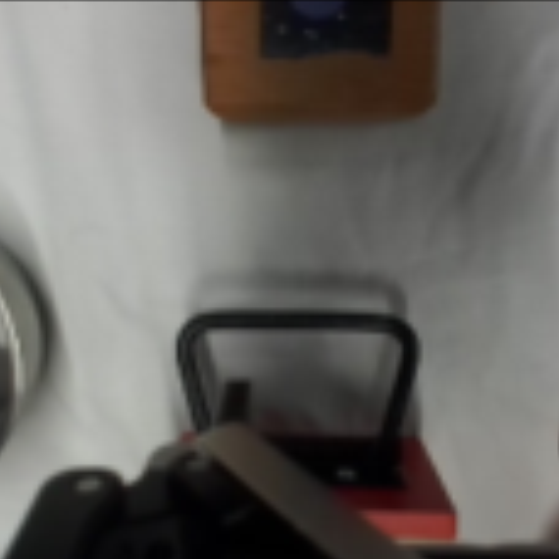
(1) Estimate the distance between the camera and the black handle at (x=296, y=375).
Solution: about 11.2 inches
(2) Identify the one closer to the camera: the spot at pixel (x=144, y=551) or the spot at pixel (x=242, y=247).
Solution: the spot at pixel (x=144, y=551)
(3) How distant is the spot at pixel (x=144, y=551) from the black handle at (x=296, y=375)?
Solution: about 7.4 inches
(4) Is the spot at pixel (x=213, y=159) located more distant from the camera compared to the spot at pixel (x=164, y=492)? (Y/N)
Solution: Y
